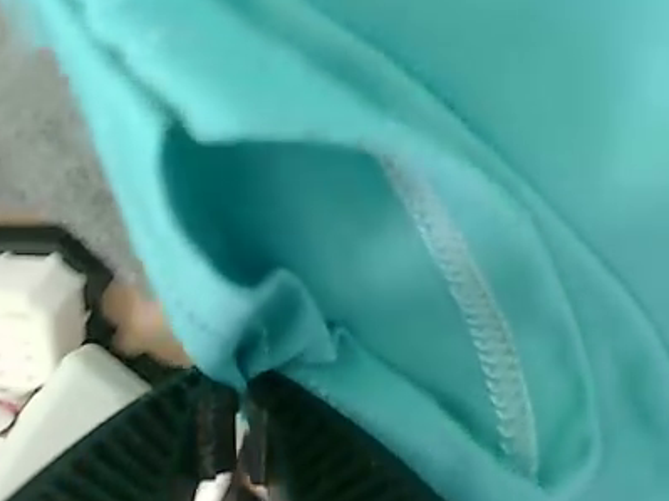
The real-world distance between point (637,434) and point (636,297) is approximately 30 mm.
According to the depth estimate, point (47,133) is 154 mm from the camera.
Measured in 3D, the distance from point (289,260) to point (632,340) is 58 mm.
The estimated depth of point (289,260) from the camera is 133 mm.
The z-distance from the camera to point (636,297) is 122 mm.
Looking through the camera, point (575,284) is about 122 mm away.
